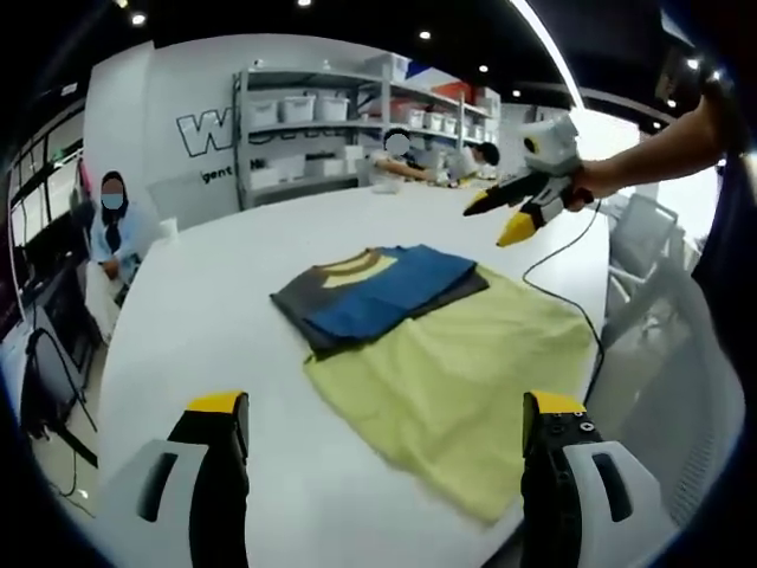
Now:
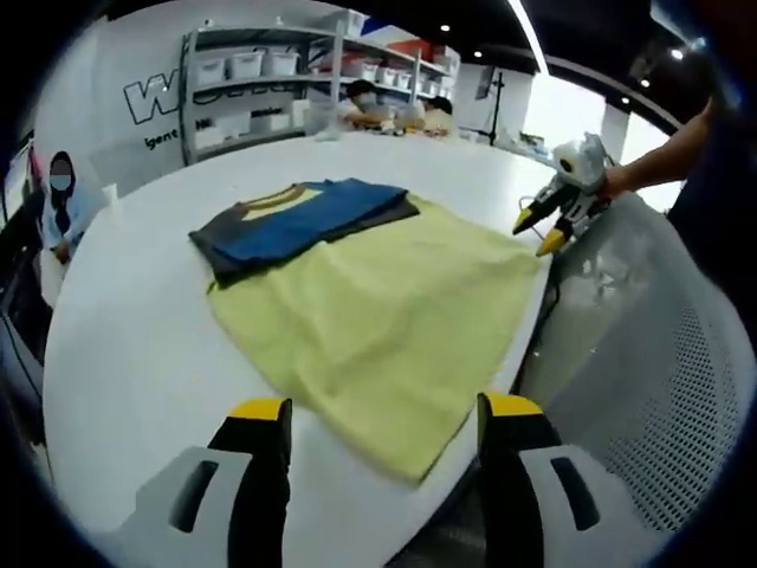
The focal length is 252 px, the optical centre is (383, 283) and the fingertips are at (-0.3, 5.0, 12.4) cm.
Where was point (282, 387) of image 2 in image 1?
[392, 456]
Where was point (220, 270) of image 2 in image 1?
[318, 345]
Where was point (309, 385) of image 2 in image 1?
[417, 455]
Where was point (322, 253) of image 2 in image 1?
[410, 331]
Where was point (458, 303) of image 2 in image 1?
[528, 378]
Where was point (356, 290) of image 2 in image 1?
[447, 371]
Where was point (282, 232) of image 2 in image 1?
[369, 307]
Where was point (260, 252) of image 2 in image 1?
[354, 329]
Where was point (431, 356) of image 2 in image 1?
[507, 427]
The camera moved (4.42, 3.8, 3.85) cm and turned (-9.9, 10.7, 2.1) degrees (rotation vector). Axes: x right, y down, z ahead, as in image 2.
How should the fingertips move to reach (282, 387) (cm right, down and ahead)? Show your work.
Match in image 1: (392, 456)
Lens distortion: too large to triangulate
Depth by eye ≈ 14.8 cm
Right of the camera ≈ -6.7 cm
Down from the camera ≈ 6.9 cm
Offset = (right, down, depth) - fingertips = (-6.7, 6.9, 14.8) - (-0.3, 5.0, 12.4) = (-6.4, 1.9, 2.4) cm
Between the fingers? no
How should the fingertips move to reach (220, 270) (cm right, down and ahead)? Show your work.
Match in image 1: (318, 345)
Lens distortion: too large to triangulate
Depth by eye ≈ 21.5 cm
Right of the camera ≈ -16.4 cm
Down from the camera ≈ -1.3 cm
Offset = (right, down, depth) - fingertips = (-16.4, -1.3, 21.5) - (-0.3, 5.0, 12.4) = (-16.1, -6.3, 9.1) cm
Between the fingers? no
